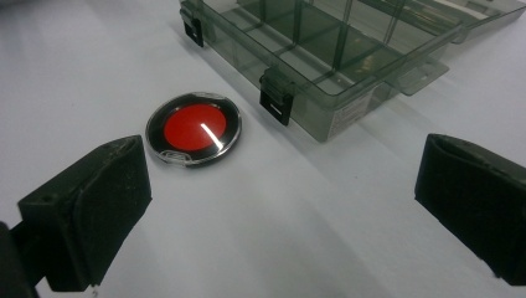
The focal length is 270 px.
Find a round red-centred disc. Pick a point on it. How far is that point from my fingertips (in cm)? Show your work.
Where the fingertips would meet: pixel (283, 164), depth ≈ 11.2 cm
Round red-centred disc: pixel (196, 124), depth ≈ 17.7 cm
Forward = object depth − fingertip depth = 17.7 − 11.2 = 6.5 cm
Right of the fingertips ≈ -5.2 cm
Down from the fingertips ≈ -2.2 cm
Straight-line distance = √(forward² + right² + down²) = √(6.5² + (-5.2)² + (-2.2)²) = 8.6 cm
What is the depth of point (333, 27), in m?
0.20
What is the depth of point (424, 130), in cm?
17.9
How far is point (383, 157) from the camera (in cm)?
16.7
